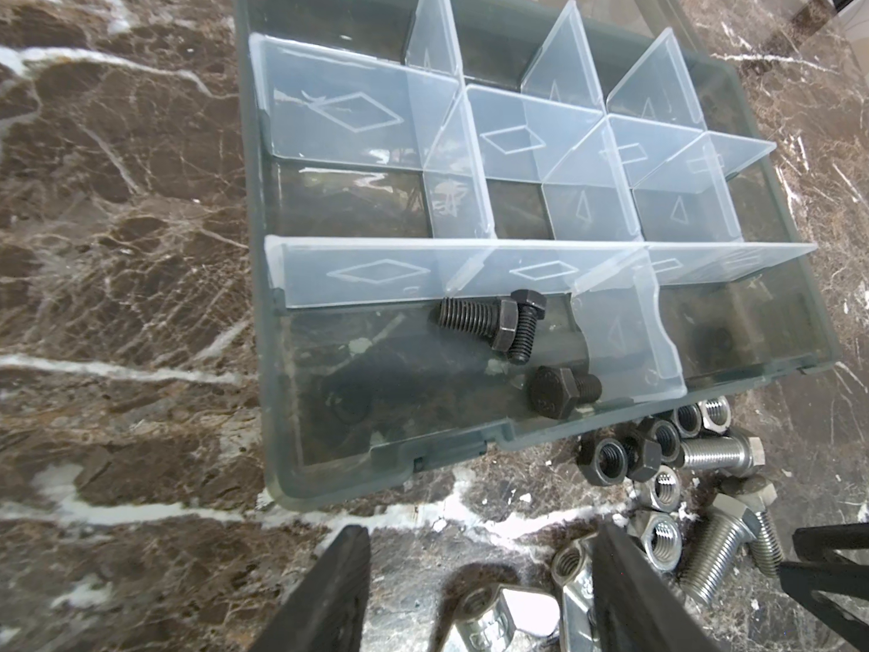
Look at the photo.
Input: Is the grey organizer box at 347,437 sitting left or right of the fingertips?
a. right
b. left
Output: b
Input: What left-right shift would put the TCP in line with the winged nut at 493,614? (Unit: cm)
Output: Right: 0.6 cm.
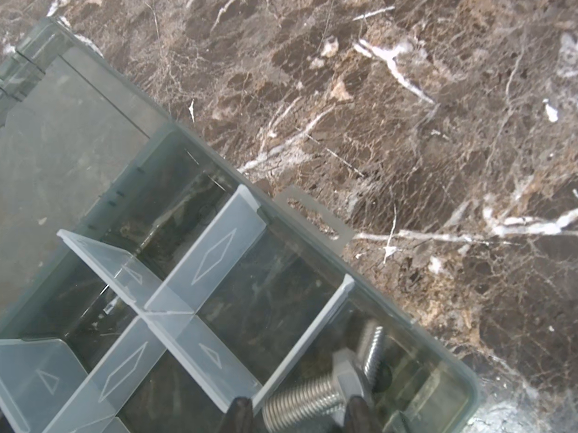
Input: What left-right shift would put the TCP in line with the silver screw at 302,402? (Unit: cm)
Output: Right: 0.3 cm.
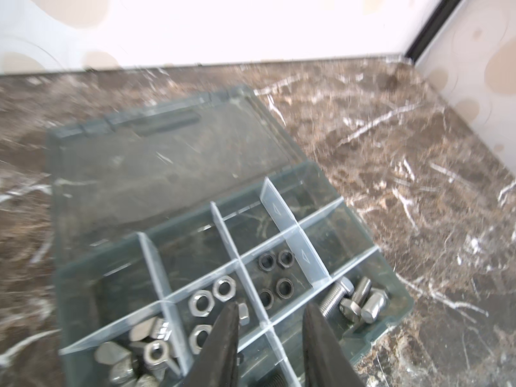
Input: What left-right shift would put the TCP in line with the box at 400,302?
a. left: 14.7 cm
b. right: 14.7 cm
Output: b
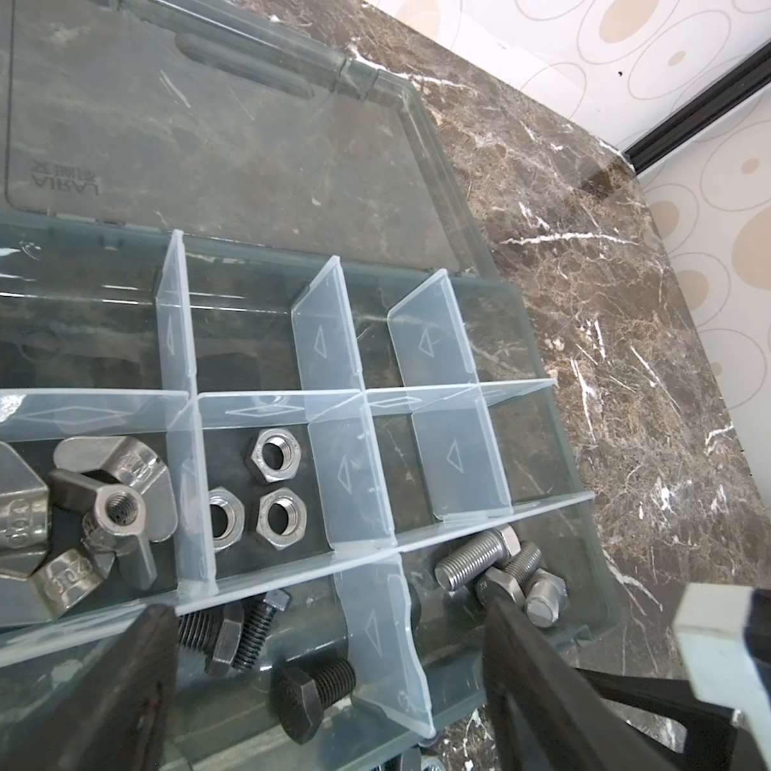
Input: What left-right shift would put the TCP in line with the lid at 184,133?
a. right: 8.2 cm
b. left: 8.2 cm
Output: b
